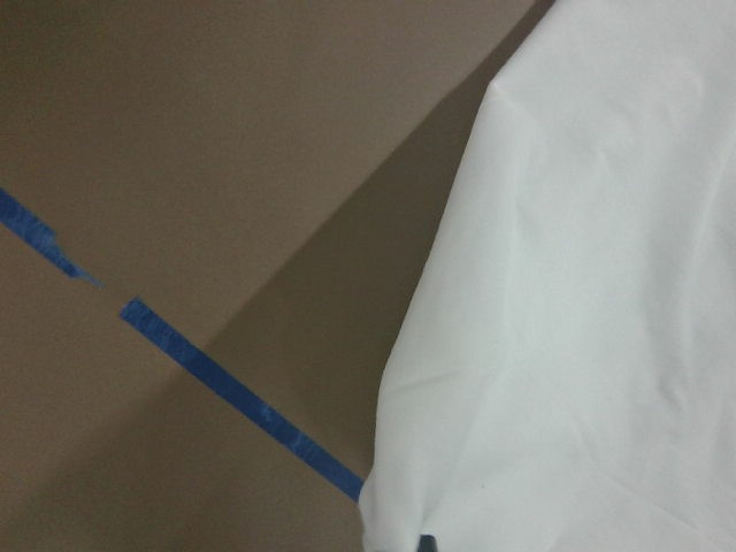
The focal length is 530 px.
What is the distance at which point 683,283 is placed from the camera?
0.281 metres

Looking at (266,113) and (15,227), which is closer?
(15,227)

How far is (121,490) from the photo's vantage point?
8.76 inches

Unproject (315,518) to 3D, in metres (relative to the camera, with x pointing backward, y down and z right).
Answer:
(-0.246, 0.110, -0.024)

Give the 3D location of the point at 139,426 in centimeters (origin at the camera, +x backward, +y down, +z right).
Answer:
(-22.3, 6.1, -9.6)

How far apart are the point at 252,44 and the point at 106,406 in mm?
168

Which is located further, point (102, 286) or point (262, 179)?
point (262, 179)

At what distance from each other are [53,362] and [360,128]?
0.545 feet

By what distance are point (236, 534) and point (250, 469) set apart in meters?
0.029

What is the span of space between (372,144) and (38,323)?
161 mm

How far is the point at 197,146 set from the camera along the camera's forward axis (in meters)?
0.234

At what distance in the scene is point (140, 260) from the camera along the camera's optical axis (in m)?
0.224

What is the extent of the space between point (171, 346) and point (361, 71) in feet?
0.501

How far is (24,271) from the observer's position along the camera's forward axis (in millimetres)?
211

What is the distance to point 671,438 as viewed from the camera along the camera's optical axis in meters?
0.273

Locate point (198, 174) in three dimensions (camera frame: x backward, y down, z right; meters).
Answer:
(-0.233, -0.046, -0.074)

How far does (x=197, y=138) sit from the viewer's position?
0.767 feet

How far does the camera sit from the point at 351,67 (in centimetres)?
25.3

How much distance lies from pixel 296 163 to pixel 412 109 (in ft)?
0.207

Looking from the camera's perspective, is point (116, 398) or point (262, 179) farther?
point (262, 179)

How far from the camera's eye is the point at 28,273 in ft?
0.694
